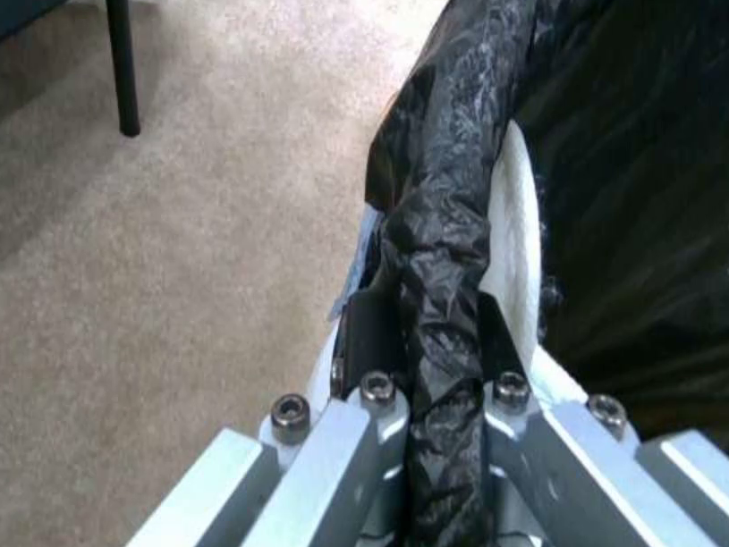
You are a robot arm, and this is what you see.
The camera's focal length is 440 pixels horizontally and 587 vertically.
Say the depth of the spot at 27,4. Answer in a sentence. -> The spot at 27,4 appears at a camera distance of 15.5 inches.
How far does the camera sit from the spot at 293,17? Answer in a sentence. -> From the viewpoint of this photo, the spot at 293,17 is 34.6 inches away.
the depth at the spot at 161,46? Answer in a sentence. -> In camera coordinates, the spot at 161,46 has a depth of 28.1 inches.
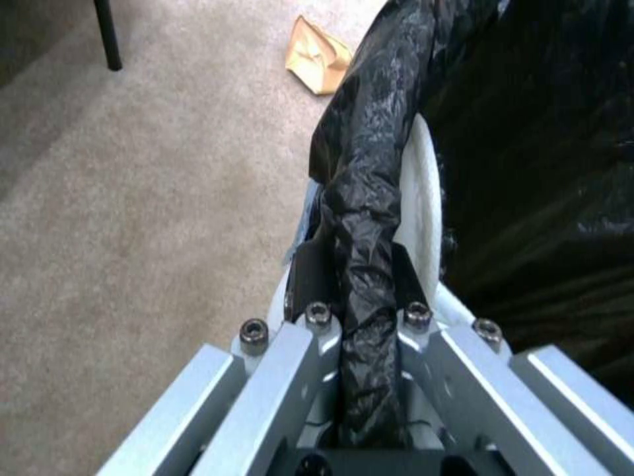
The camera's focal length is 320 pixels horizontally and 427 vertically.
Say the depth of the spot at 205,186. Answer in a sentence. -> The spot at 205,186 appears at a camera distance of 22.0 inches.
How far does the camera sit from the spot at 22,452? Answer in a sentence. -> From the viewpoint of this photo, the spot at 22,452 is 13.5 inches away.
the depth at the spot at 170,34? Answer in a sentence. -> In camera coordinates, the spot at 170,34 has a depth of 28.5 inches.
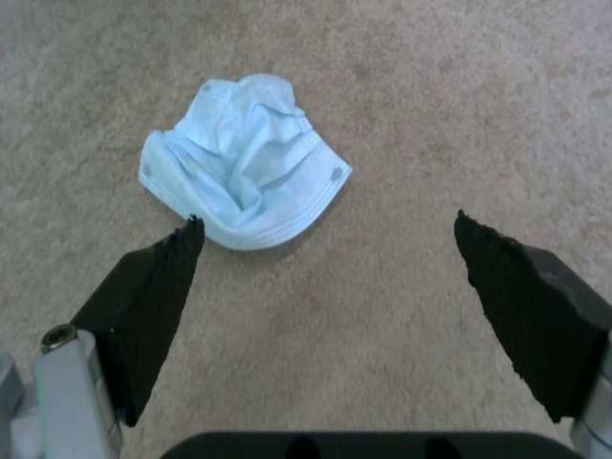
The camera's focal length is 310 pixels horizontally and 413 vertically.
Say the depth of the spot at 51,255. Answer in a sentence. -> The spot at 51,255 appears at a camera distance of 8.0 inches.
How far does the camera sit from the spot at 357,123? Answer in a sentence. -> From the viewpoint of this photo, the spot at 357,123 is 8.3 inches away.
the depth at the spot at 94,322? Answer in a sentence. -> In camera coordinates, the spot at 94,322 has a depth of 2.8 inches.
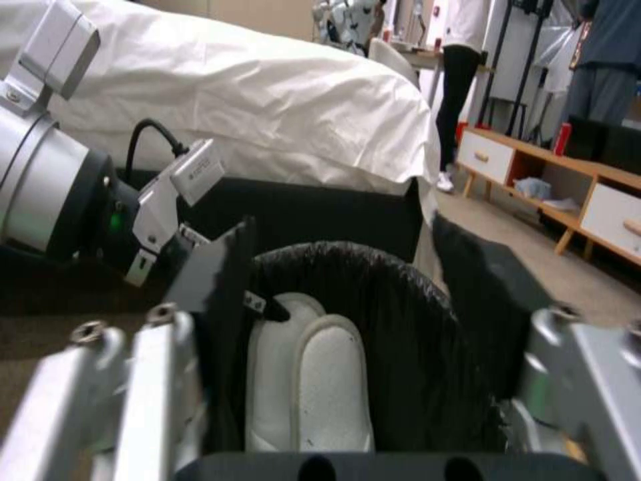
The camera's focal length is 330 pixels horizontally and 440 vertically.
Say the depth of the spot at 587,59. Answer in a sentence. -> The spot at 587,59 appears at a camera distance of 84.8 inches.
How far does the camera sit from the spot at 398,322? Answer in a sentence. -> From the viewpoint of this photo, the spot at 398,322 is 12.0 inches away.
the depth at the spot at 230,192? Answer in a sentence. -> In camera coordinates, the spot at 230,192 has a depth of 27.7 inches.
